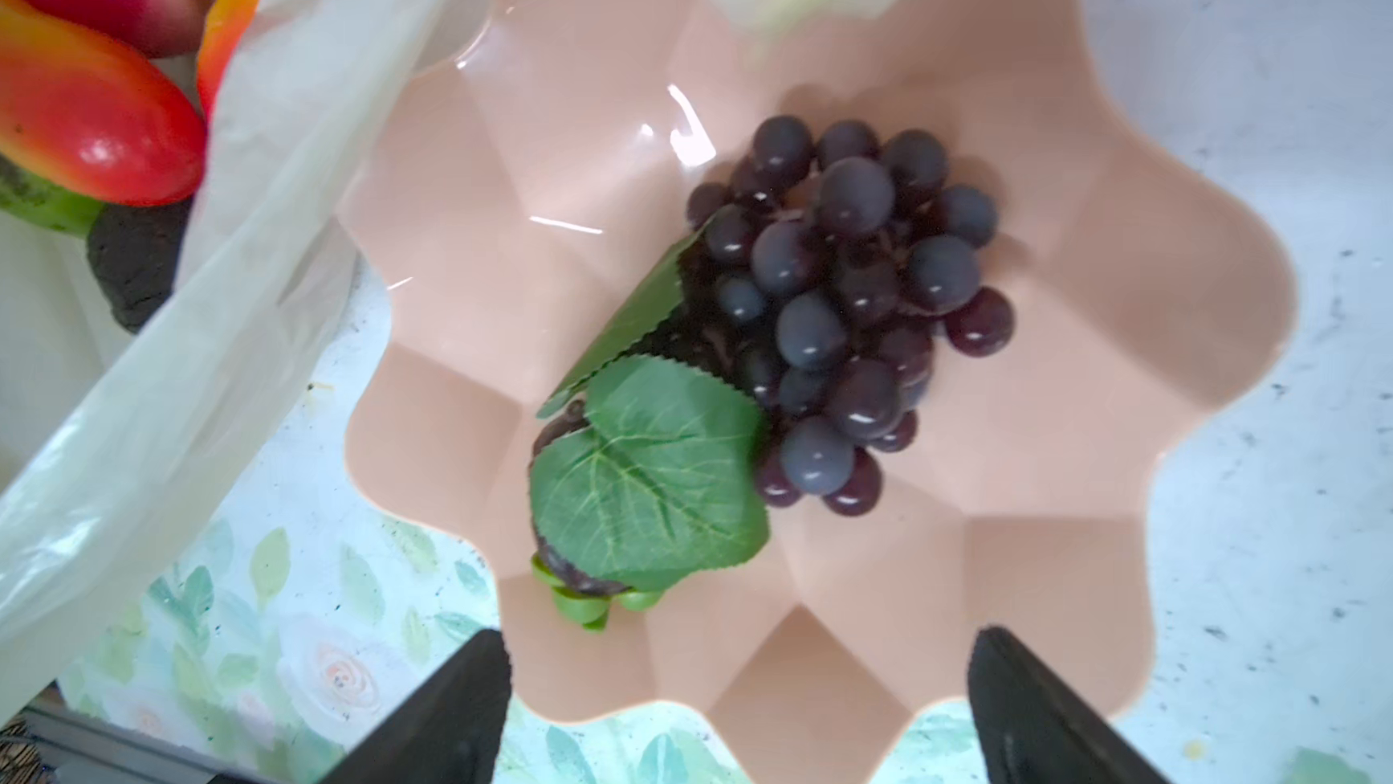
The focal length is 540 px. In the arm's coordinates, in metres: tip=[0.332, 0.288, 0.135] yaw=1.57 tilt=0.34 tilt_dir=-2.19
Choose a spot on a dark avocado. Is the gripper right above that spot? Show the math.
Dark avocado: pixel (138, 259)
Going straight down, the gripper lands at: (787, 501)
Offset right in the picture ~ -0.257 m
Offset up in the picture ~ 0.051 m
Picture right, in the arm's axes = (cos(yaw), sin(yaw)) = (cos(1.57), sin(1.57)) = (0.001, 1.000)
Picture up, in the arm's axes = (-sin(yaw), cos(yaw)) = (-1.000, 0.001)
Move = offset right * picture right + offset up * picture up = -0.257 * (0.001, 1.000) + 0.051 * (-1.000, 0.001) = (-0.051, -0.257) m
New position = tip + move = (0.332, 0.288) + (-0.051, -0.257) = (0.281, 0.031) m
Distance to move = sqrt((-0.051)**2 + (-0.257)**2) = 0.262 m
Lined up (within 0.02 m)? 0.262 >= 0.02, so no
